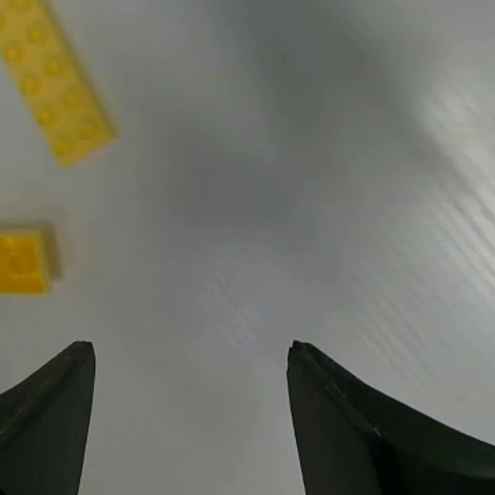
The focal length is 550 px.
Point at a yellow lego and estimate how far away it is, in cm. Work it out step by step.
Location: (18, 20)
Endpoints: (10, 71), (67, 40)
Span in pixels = √((67 - 10)² + (71 - 40)²) = 65 px
Actual span ≈ 3.1 cm
Distance = focal length · actual span / span in pixels = 550 · 3.1 / 65 = 26.2 cm
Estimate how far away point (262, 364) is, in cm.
27.0
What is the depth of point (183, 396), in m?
0.290
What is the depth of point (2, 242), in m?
0.270
